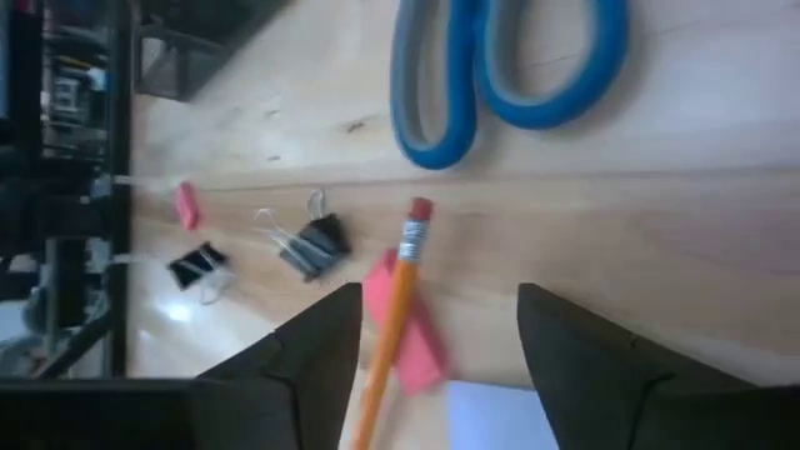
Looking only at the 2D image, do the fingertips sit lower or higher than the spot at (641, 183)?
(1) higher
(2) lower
(2) lower
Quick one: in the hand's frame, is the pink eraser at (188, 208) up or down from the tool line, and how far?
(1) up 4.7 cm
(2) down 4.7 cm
(2) down 4.7 cm
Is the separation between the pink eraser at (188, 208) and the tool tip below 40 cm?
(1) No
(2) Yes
(2) Yes
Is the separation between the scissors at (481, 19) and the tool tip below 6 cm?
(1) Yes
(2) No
(2) No
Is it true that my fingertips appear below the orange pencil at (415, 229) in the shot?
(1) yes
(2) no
(1) yes
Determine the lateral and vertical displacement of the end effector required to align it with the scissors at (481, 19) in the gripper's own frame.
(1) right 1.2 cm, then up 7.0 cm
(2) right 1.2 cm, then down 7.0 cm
(1) right 1.2 cm, then up 7.0 cm
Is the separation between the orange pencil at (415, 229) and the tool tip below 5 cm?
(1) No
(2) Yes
(2) Yes
